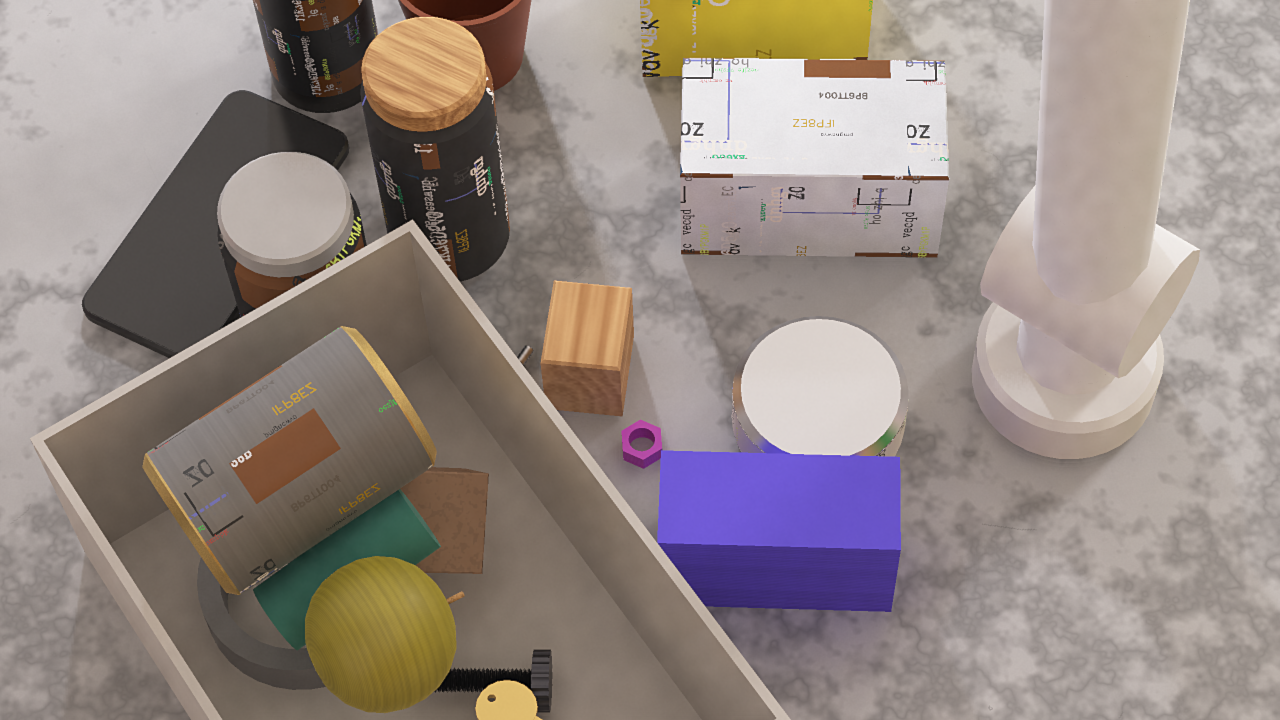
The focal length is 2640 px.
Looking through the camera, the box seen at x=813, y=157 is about 1.29 m away.
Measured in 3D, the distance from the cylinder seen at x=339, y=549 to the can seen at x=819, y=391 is 0.25 m.
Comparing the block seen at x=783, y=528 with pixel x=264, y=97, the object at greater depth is pixel x=264, y=97.
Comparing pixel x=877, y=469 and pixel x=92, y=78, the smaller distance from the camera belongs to pixel x=877, y=469.
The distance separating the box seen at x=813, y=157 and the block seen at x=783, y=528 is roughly 0.20 m.
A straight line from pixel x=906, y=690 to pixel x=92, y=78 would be 0.55 m long.
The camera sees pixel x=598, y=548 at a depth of 1.23 m.
